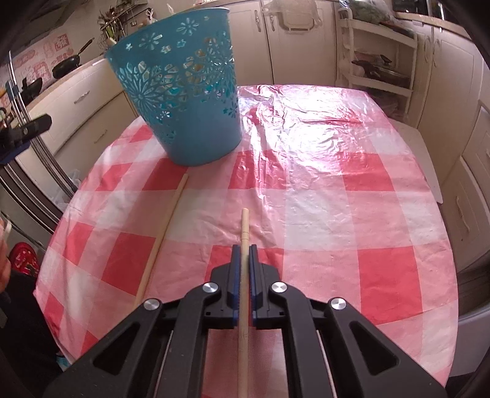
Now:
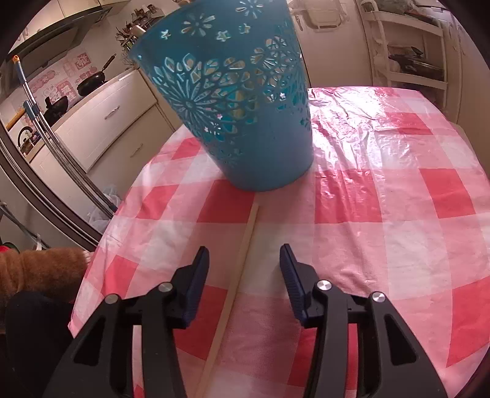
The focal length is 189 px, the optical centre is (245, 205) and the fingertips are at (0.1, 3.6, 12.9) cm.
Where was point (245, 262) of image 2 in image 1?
[171, 217]
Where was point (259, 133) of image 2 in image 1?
[189, 119]
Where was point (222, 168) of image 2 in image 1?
[165, 148]
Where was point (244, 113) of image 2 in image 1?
[177, 103]
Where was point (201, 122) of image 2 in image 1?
[148, 110]
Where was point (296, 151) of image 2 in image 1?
[221, 135]
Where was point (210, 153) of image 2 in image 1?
[155, 134]
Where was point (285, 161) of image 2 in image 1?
[211, 141]
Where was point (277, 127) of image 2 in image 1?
[202, 114]
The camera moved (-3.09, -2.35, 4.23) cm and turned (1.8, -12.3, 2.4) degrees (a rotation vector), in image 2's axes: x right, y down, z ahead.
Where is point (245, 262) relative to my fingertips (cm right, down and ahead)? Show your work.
In image 1: (171, 217)
Lens distortion: small
Without the rotation = (171, 217) rotated by (-1.8, 12.3, -2.4) degrees = (215, 224)
Parallax in y = 224 - 262 = -38 px
Pixels from centre = 224 - 205 = 19 px
Depth = (focal length * move down - pixels from centre * move ahead) / parallax = (189 * (-2.35) - 19 * 4.23) / (-38) = (-444.15 - 80.37) / (-38) = -524.52 / (-38) = 13.8 cm
Right of the camera = (x - centre x) * depth / focal length = (245 - 245) * 13.8 / 189 = 0.0 cm
Down from the camera = (y - centre y) * depth / focal length = (262 - 205) * 13.8 / 189 = 4.2 cm
Offset = (right, down, depth) - fingertips = (0.0, 4.2, 13.8) - (0.1, 3.6, 12.9) = (-0.1, 0.6, 0.9) cm
Would closing now pinch that exact spot? maybe
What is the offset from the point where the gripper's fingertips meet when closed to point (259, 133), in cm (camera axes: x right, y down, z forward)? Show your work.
In image 1: (189, 119)
Lens distortion: too large to triangulate
Depth ~ 12.4 cm
Right of the camera ~ 1.0 cm
Down from the camera ~ -4.9 cm
Offset = (right, down, depth) - fingertips = (1.0, -4.9, 12.4) - (0.1, 3.6, 12.9) = (0.9, -8.5, -0.5) cm
Would closing now pinch that exact spot? no
